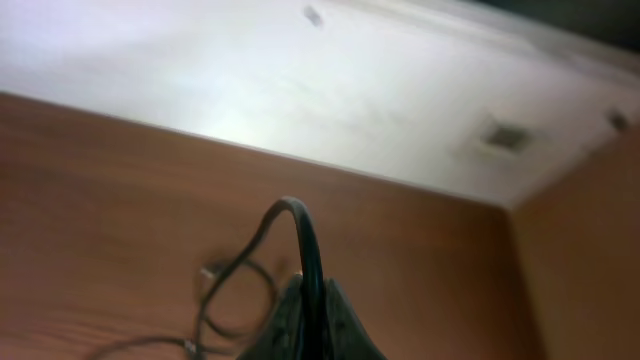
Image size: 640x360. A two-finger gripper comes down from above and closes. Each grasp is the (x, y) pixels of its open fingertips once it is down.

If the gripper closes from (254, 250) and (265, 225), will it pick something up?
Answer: No

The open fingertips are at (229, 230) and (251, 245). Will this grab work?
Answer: No

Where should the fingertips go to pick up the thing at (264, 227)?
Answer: [[248, 235], [267, 245]]

